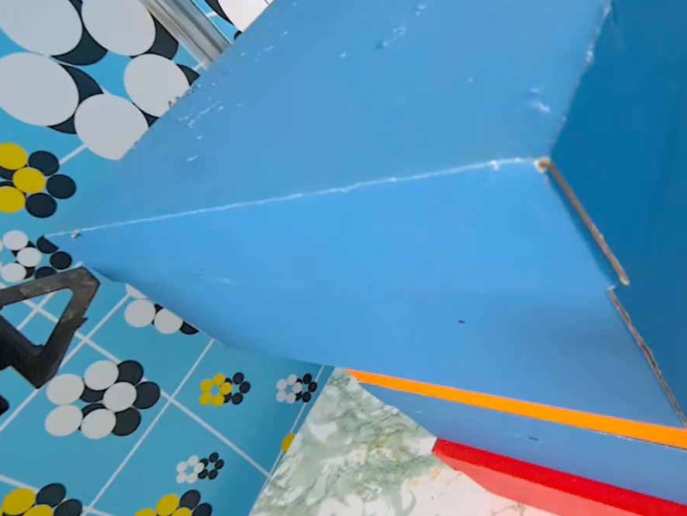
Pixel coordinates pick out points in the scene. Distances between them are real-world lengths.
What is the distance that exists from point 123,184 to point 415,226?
0.716 ft

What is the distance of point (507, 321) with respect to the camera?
0.526 ft

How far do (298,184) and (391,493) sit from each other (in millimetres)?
603

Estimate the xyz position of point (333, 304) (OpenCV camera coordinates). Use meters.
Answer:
(-0.002, 0.018, 0.224)

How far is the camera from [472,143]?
108 millimetres

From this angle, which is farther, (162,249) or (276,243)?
(162,249)

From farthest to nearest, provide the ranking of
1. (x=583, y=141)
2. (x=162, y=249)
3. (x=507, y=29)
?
(x=162, y=249)
(x=507, y=29)
(x=583, y=141)

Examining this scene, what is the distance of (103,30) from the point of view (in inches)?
31.71

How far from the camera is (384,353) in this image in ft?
0.82

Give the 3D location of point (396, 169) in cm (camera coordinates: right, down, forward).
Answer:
(1.3, -1.9, 12.4)

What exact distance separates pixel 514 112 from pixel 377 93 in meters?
0.07

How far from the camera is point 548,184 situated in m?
0.10

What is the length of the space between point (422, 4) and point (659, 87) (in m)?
0.09

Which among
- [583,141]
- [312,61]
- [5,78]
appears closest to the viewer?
[583,141]

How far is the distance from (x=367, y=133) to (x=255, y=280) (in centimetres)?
11.5

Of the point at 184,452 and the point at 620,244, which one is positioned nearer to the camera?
the point at 620,244

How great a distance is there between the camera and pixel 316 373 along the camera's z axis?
0.99 meters

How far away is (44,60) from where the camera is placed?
0.78m

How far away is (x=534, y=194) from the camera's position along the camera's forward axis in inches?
3.97

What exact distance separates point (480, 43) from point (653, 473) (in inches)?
11.95

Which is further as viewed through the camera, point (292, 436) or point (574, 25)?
point (292, 436)

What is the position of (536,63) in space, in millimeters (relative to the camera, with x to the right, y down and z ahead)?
(42, -41, 110)

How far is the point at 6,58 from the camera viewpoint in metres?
0.76
